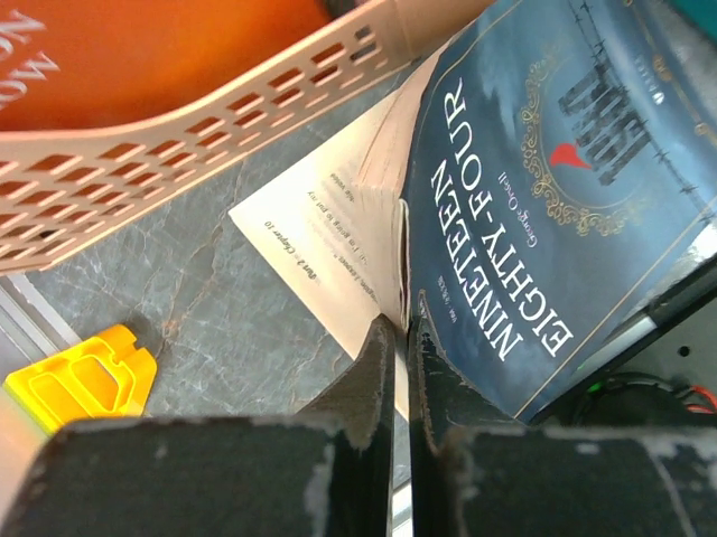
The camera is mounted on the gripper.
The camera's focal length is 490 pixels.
Given the paperback @ x=556, y=191 and the desk @ x=207, y=291, return the one closer to the camera.
a. the paperback
b. the desk
a
How far from the camera would you say the spot at pixel x=356, y=30 is?
a. 127 millimeters
b. 190 millimeters
c. 286 millimeters
b
Camera-to-spot at pixel x=616, y=322 range?
a. 131 millimeters
b. 252 millimeters
b
Measure how far the spot at pixel x=68, y=324 and the desk @ x=207, y=291 are from each other.
a. 96 millimeters
b. 53 millimeters
c. 30 millimeters
a
If I'm looking through this camera, how far away is the spot at pixel x=68, y=324?
a. 150 millimeters
b. 69 millimeters
c. 701 millimeters
d. 324 millimeters
d
Camera-to-spot at pixel x=81, y=242 range?
a. 640 millimeters
b. 1363 millimeters
c. 301 millimeters
c
From this vantage point, how far off is the spot at pixel x=676, y=156?
a. 231 millimeters
b. 108 millimeters
c. 51 millimeters
a
